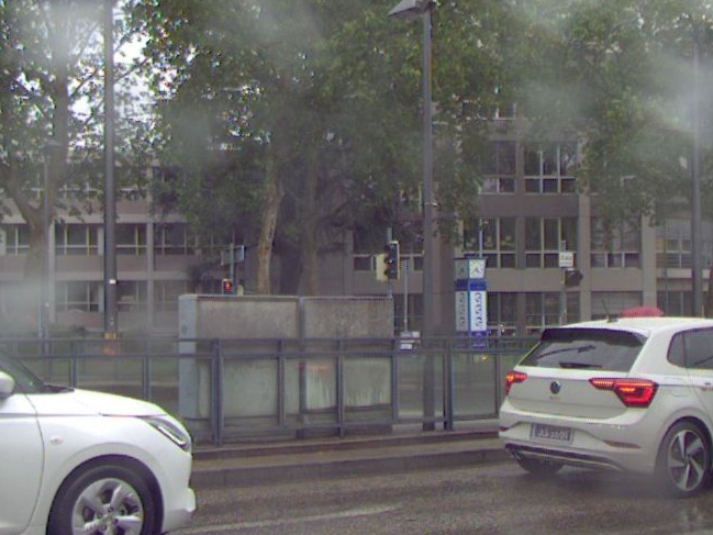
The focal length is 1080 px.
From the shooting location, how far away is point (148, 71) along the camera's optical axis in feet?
140

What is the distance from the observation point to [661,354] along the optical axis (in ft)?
30.6

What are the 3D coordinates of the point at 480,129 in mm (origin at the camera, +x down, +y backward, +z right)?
(-5979, -49885, 5465)

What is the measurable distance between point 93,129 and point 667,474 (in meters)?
31.1

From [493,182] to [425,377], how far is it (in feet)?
166

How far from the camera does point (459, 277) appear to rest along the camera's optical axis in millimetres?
38668

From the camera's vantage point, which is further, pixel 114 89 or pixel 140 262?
pixel 140 262

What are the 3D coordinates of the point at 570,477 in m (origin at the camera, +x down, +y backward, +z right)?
(1.69, -9.27, 1.76)

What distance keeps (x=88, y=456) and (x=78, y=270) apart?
182ft

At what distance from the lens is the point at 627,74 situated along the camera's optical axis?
4715 centimetres

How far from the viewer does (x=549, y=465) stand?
30.6 feet

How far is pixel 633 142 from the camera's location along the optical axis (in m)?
44.0

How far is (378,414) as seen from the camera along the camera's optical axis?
11.2 m

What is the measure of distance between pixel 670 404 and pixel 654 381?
0.77 ft

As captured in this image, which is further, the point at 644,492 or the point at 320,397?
the point at 320,397

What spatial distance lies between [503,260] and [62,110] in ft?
101

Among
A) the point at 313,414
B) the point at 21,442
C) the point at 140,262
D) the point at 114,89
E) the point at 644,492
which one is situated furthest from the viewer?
the point at 140,262

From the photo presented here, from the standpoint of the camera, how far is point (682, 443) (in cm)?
919

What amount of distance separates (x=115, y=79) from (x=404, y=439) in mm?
32181

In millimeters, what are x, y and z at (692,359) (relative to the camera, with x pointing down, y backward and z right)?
(746, -9386, 2762)

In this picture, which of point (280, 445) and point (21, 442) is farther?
point (280, 445)

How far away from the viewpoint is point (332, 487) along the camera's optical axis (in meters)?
10.6

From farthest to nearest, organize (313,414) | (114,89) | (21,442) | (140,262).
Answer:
1. (140,262)
2. (114,89)
3. (313,414)
4. (21,442)
